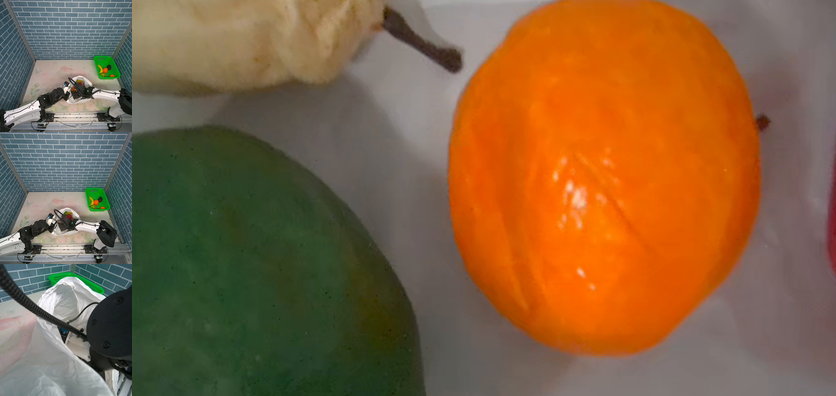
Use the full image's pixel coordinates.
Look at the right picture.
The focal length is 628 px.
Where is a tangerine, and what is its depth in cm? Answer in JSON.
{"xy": [602, 177], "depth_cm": 10.0}
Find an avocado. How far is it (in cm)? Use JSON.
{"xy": [213, 321], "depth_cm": 10.3}
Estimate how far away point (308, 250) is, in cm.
11.5
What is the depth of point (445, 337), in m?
0.152
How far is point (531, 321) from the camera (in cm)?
11.4
